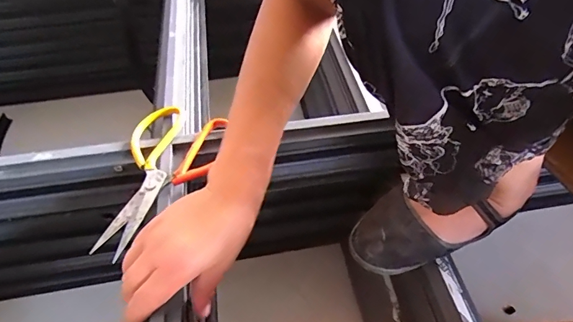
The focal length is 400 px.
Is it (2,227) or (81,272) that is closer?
(2,227)

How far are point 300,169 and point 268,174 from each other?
0.509ft

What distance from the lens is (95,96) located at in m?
1.181

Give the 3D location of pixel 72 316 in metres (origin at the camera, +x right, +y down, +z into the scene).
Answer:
(-0.398, 0.288, 0.752)

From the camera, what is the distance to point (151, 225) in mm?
371

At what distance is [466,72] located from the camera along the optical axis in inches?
7.81

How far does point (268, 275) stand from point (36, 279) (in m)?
0.405

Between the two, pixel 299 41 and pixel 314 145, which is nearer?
pixel 299 41

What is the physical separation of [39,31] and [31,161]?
68.5 cm

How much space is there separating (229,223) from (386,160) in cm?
25.7

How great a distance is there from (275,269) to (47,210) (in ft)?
1.309

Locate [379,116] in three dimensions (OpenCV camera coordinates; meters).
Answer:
(0.117, -0.056, 0.508)

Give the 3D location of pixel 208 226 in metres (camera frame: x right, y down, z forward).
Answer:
(-0.068, 0.057, 0.350)

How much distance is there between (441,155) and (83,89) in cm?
115.4

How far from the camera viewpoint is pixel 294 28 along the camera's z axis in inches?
15.08

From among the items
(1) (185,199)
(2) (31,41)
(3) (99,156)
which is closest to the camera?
(1) (185,199)

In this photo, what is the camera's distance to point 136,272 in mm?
351

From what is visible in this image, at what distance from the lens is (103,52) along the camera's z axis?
1.052m

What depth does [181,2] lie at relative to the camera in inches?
27.52

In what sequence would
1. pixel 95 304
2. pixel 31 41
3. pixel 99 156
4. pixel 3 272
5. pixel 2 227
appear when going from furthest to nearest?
1. pixel 31 41
2. pixel 95 304
3. pixel 3 272
4. pixel 2 227
5. pixel 99 156

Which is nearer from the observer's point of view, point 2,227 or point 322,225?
point 2,227

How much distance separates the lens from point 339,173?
1.776 feet

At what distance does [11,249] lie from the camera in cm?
58.6
